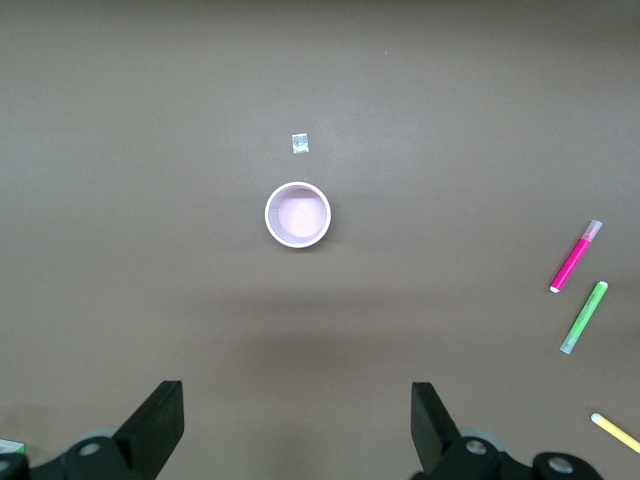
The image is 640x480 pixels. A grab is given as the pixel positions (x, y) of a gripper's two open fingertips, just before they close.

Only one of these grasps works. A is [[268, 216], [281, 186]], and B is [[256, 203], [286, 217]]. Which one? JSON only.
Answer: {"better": "B", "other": "too_narrow"}

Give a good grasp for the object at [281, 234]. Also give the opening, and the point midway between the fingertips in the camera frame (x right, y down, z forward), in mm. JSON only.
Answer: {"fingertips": [[259, 196], [290, 207]], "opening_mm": 48, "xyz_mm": [-71, -63, 573]}

